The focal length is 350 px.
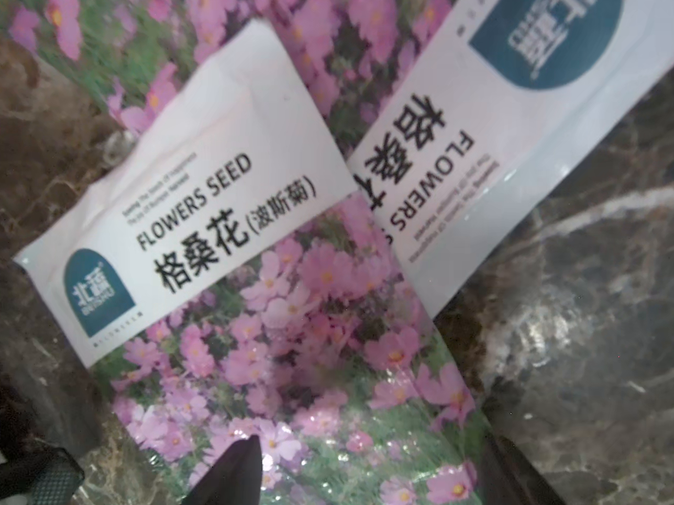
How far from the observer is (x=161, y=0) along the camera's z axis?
91 mm

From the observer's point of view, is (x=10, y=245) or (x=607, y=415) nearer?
(x=607, y=415)

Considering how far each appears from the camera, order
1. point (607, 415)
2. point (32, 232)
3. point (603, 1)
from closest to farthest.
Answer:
point (603, 1), point (607, 415), point (32, 232)

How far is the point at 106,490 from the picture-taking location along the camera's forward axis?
0.143 meters

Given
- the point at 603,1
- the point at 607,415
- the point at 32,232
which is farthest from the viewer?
the point at 32,232

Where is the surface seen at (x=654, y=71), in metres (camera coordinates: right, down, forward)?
(0.071, -0.038, 0.074)

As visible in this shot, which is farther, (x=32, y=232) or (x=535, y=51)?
(x=32, y=232)

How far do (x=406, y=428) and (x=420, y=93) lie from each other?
8.7 centimetres

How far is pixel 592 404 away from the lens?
93 millimetres

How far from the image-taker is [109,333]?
0.113 meters

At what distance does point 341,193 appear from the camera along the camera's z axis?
91 millimetres

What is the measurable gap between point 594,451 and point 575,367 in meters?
0.026

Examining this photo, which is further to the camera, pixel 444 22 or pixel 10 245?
pixel 10 245

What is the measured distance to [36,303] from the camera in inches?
5.01

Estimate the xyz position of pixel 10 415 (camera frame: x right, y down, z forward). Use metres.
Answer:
(-0.123, 0.058, 0.143)

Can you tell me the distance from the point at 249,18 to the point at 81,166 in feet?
0.214

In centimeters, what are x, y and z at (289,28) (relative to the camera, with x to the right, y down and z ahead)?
(-1.1, -5.1, 8.7)

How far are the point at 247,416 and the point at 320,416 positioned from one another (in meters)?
0.023

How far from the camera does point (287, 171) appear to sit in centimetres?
9.2

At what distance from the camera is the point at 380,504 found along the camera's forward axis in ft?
0.365

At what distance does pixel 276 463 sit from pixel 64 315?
8.0 centimetres

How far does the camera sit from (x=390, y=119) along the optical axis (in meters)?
0.088

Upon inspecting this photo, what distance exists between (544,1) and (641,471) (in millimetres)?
120
